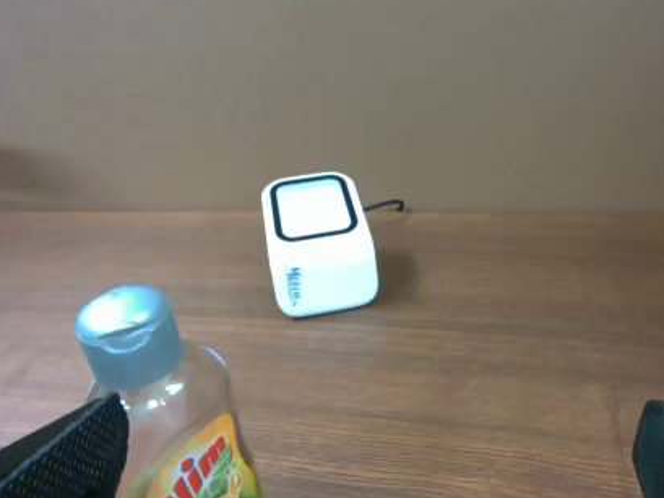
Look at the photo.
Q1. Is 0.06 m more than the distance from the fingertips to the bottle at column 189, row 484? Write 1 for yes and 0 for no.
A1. 0

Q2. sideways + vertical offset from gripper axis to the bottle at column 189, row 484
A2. left 0.070 m, then down 0.091 m

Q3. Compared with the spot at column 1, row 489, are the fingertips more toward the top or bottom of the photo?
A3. top

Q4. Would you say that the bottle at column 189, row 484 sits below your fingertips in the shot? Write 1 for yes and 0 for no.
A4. 1

